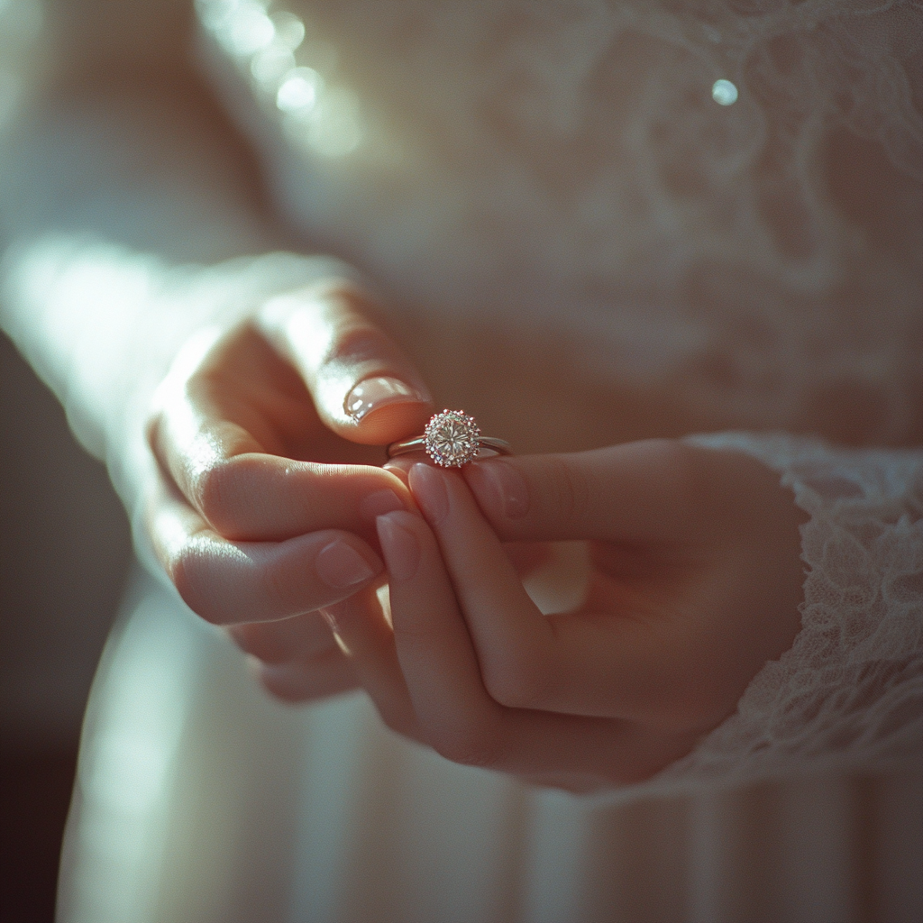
- Would you say point (904, 126) is behind the wedding ring at pixel (451, 440), depth-wise, from the camera's view? Write 1 for yes and 0 for no.
= 1
- Looking at this photo, is point (223, 550) or point (769, 65) farther from where the picture was taken?
= point (769, 65)
- dist point (769, 65) to the wedding ring at pixel (451, 440), in mm?
= 112
- please estimate depth for point (781, 622)
(in mm)
= 185
